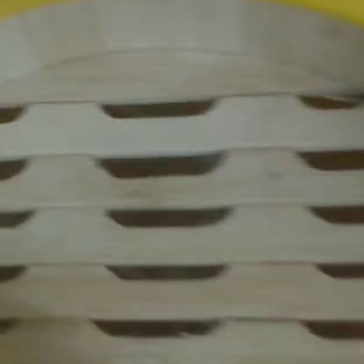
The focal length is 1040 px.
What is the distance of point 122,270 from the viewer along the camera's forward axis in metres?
0.25

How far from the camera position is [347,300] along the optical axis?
0.782ft

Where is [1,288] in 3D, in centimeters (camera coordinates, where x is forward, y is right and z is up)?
(24.7, -4.3, -2.6)

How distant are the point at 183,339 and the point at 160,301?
0.01 m

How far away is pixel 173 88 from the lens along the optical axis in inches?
10.06

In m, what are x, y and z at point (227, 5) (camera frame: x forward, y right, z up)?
(0.247, 0.010, 0.040)

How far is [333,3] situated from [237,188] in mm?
46

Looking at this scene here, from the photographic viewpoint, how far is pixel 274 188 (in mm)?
246

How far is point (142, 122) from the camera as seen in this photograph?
9.97 inches

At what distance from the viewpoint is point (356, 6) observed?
0.24 m

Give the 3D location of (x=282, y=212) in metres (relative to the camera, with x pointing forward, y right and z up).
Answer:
(0.245, 0.023, -0.007)

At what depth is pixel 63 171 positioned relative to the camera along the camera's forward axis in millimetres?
251

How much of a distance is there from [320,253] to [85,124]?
64 millimetres

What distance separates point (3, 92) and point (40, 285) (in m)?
0.05

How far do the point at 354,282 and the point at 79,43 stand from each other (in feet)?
0.28

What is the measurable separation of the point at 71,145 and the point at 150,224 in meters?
0.03

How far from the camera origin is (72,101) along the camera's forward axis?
0.26 meters

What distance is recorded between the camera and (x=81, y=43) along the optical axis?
250mm
